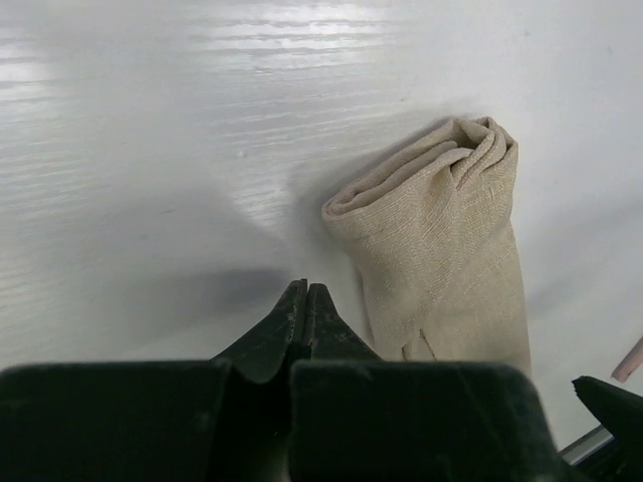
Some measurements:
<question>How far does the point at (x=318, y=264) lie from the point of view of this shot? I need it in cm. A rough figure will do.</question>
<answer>It's roughly 16 centimetres from the lens.</answer>
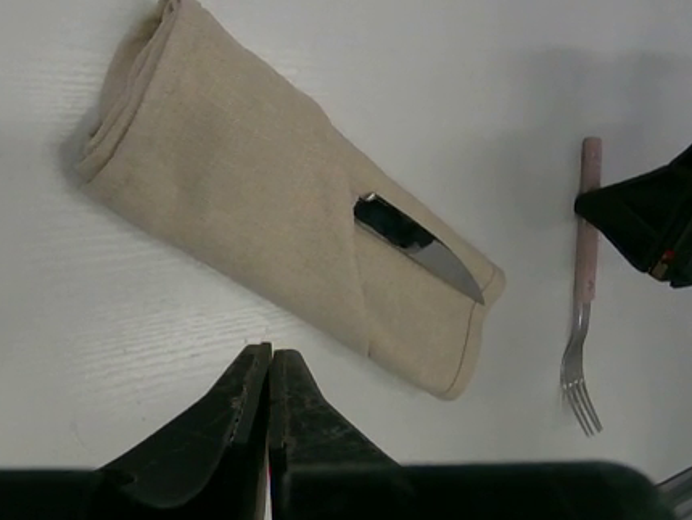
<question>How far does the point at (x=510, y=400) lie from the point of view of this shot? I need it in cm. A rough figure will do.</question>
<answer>It's roughly 45 centimetres from the lens.</answer>
